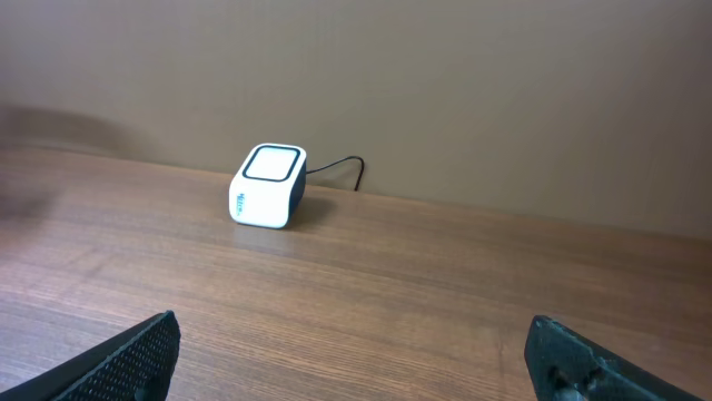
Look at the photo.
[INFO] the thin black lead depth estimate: 25in
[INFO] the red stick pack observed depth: not in the image
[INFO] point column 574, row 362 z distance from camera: 3in
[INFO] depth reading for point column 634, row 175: 21in
